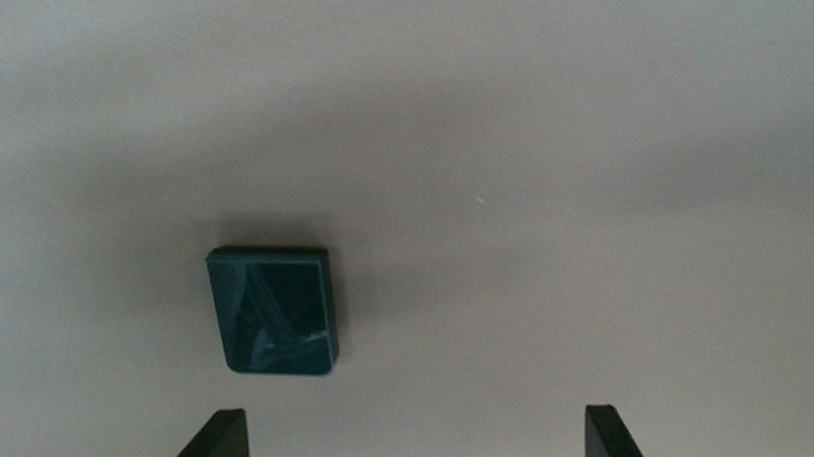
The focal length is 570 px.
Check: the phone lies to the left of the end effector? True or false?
true
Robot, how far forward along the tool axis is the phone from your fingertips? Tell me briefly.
Looks like 18.1 centimetres.
